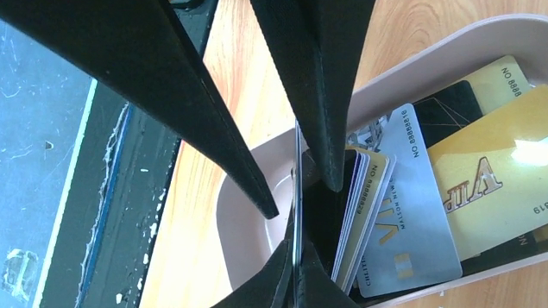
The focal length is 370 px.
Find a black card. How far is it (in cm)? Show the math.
Position in the image: (446, 110)
Edge pixels: (420, 125), (475, 99)
Apparent span = √((475 - 420)² + (125 - 99)²) = 61 px
Actual span ≈ 2.7 cm
Depth = focal length × actual span / apparent span = 370 × 2.7 / 61 = 16.4 cm
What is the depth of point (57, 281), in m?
0.329
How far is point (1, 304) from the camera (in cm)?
36.4
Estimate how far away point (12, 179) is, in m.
0.388
